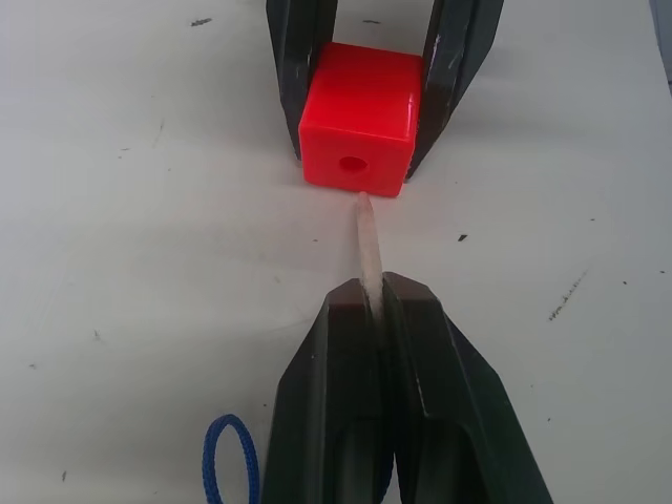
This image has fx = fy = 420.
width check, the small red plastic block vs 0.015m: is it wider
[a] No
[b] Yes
[b] Yes
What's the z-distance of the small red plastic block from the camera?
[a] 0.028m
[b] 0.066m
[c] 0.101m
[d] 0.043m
[c] 0.101m
